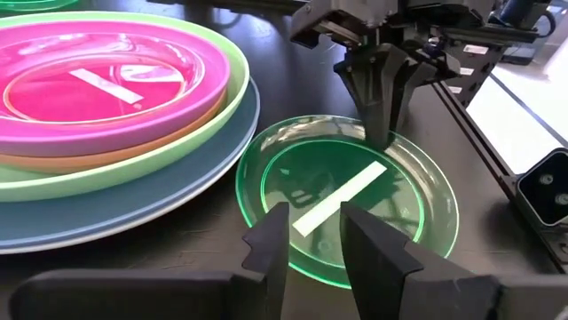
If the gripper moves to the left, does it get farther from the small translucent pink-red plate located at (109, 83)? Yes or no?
No.

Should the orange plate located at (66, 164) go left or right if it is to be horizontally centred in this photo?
Right.

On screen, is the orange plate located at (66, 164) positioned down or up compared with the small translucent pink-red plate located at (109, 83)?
Down.

